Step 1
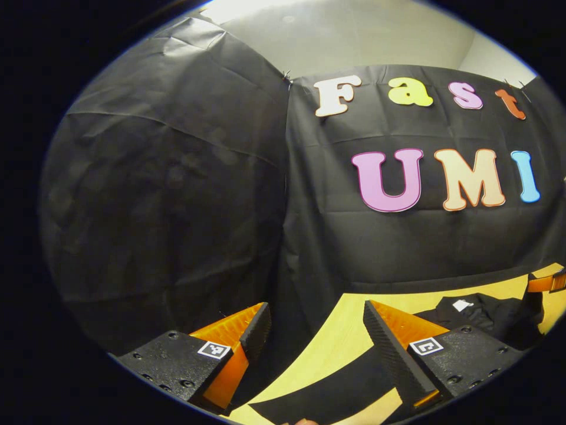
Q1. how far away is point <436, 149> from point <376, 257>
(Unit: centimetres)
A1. 60.9cm

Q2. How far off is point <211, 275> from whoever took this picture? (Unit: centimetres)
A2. 42.1cm

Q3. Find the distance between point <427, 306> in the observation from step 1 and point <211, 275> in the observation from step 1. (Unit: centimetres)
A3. 61.8cm

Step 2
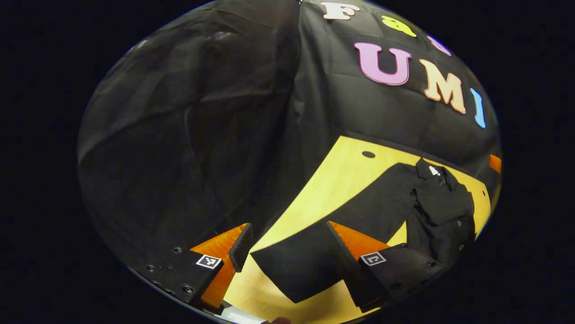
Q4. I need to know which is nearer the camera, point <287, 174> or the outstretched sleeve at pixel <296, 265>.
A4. the outstretched sleeve at pixel <296, 265>

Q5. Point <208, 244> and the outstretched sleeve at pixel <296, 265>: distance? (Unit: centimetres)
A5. 13.6cm

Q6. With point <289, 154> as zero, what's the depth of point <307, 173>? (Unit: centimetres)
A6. 15.9cm

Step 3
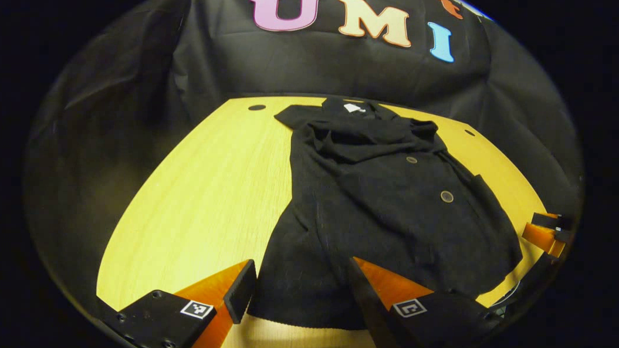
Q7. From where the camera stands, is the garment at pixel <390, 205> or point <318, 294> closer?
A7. point <318, 294>

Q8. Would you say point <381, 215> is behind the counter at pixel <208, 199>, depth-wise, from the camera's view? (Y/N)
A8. N

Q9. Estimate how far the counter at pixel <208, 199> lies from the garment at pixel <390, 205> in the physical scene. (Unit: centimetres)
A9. 22.3cm

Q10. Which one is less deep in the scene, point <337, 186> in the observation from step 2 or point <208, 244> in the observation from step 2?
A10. point <208, 244> in the observation from step 2

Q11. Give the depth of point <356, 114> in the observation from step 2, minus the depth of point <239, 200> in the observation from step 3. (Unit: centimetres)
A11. 45.1cm

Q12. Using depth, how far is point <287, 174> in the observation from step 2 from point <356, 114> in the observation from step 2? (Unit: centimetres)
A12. 55.9cm

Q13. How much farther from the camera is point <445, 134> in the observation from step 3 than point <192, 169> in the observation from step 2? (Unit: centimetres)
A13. 19.0cm

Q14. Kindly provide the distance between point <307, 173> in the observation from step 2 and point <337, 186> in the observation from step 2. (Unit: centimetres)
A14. 68.3cm

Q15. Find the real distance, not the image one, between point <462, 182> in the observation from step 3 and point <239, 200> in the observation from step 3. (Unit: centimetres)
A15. 35.3cm

